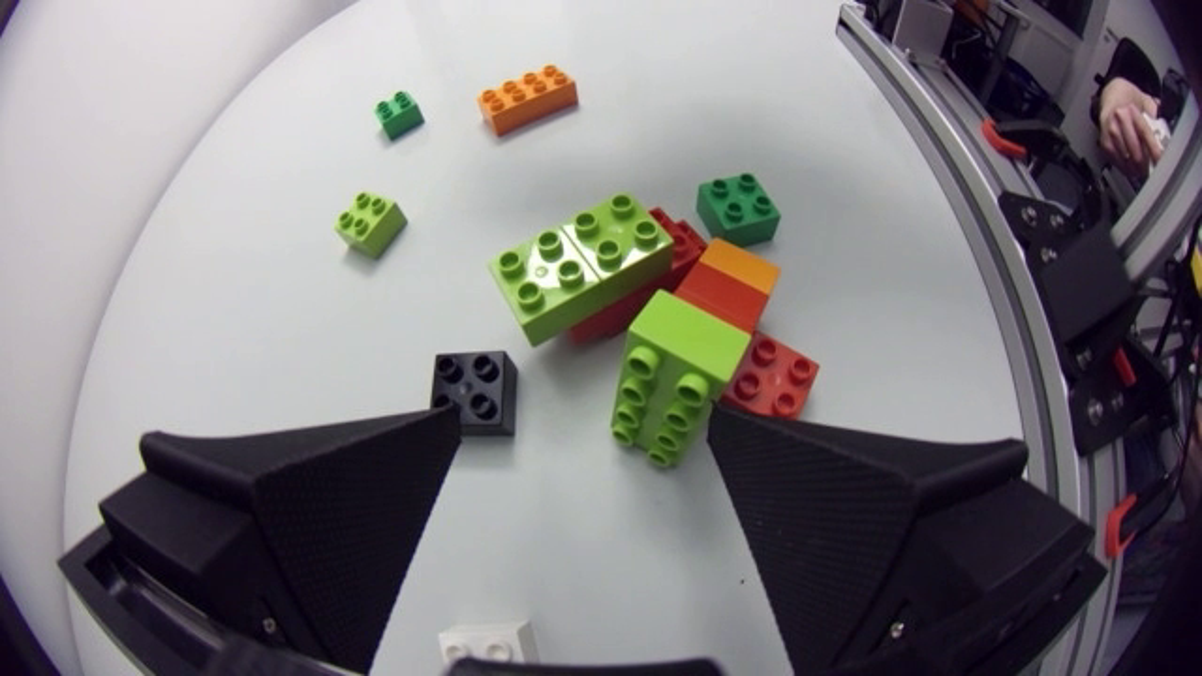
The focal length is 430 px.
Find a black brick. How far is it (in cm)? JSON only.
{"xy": [476, 391], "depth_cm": 15.9}
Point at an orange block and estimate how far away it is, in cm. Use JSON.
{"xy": [731, 282], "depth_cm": 15.4}
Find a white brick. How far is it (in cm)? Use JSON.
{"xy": [491, 645], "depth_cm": 11.1}
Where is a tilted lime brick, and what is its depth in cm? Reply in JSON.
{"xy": [669, 376], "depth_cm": 11.9}
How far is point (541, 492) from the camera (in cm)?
15.8
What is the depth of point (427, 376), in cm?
18.8
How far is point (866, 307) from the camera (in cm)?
17.7
